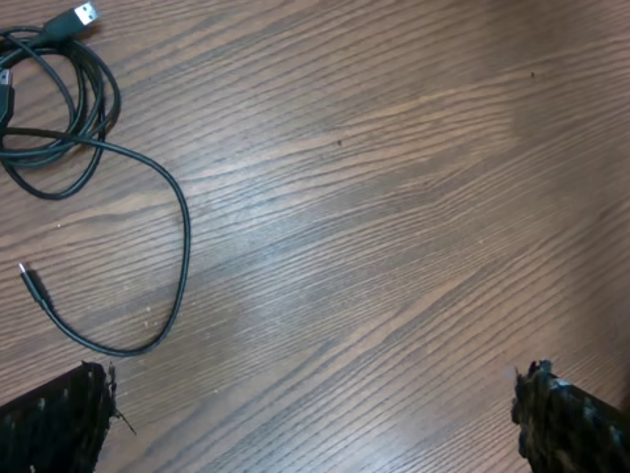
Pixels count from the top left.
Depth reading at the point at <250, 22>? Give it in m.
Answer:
0.357
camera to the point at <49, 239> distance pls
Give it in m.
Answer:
0.307
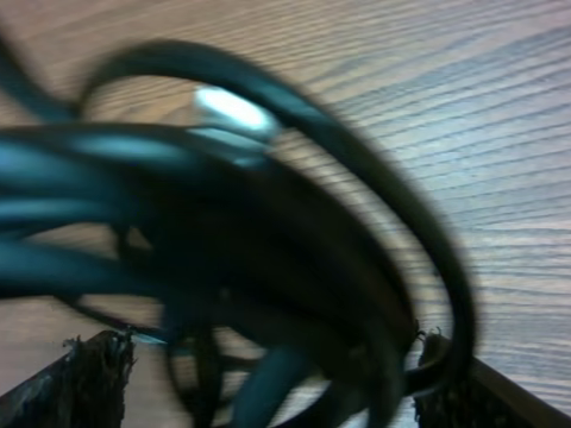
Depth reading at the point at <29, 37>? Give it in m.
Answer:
0.355
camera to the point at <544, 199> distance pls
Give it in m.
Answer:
0.225
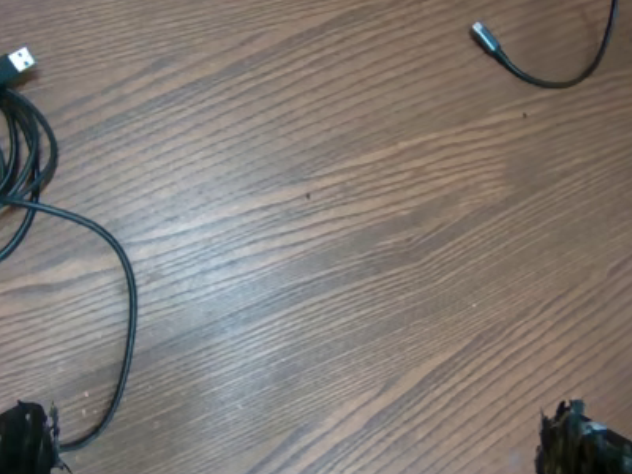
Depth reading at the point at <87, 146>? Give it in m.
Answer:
0.349
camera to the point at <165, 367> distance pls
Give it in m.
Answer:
0.333
